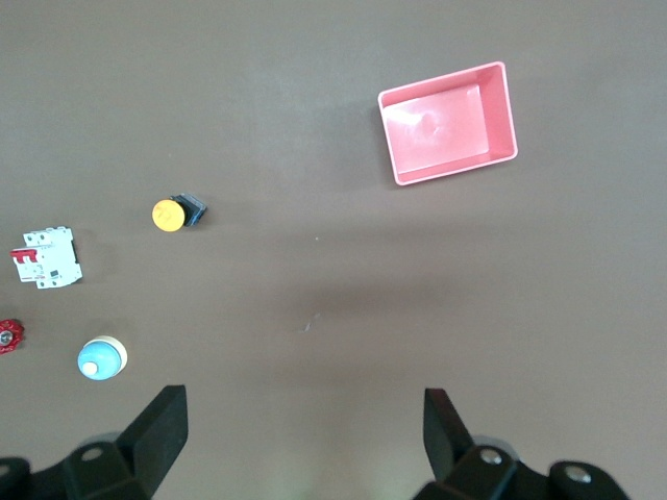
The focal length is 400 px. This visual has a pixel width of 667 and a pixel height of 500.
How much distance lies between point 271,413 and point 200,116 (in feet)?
1.470

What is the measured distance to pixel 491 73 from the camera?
46.6 cm

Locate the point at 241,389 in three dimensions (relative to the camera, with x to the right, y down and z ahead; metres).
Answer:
(-0.146, 0.211, 0.618)

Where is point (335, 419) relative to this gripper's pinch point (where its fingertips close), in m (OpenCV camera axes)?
(0.009, 0.201, 0.461)

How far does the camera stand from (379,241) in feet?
1.843

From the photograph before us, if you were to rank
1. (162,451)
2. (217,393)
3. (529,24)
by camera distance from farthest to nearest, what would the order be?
(217,393) > (529,24) > (162,451)

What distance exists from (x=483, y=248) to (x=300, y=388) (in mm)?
339

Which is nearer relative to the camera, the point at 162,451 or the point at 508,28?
the point at 162,451

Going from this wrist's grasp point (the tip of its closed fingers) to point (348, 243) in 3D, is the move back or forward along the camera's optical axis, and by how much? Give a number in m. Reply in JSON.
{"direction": "forward", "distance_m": 0.400}

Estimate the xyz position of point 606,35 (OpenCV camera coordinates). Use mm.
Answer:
(335, -268, 496)

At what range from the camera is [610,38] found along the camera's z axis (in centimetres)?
49.7

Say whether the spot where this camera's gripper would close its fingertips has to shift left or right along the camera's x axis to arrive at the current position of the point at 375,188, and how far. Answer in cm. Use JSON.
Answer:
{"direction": "right", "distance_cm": 6.4}

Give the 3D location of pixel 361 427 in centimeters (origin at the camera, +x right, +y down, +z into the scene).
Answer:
(3.9, 27.4, 62.6)

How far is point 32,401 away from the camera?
2.086 feet

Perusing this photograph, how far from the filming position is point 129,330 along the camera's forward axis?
0.603 m

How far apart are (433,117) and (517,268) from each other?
0.786 feet

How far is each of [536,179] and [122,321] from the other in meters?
0.625

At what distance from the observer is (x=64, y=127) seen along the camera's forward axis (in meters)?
0.541

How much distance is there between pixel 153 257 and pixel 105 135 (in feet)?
0.580

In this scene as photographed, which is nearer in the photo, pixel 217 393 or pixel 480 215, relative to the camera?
pixel 480 215

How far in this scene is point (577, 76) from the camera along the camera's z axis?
1.665 ft

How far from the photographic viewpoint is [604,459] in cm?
62.6

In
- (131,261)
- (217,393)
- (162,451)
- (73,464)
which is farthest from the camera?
(217,393)

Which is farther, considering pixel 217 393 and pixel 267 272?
pixel 217 393

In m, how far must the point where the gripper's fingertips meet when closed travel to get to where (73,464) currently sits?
0.085

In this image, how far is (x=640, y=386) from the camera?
59.8 centimetres

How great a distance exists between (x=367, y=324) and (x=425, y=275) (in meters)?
0.110
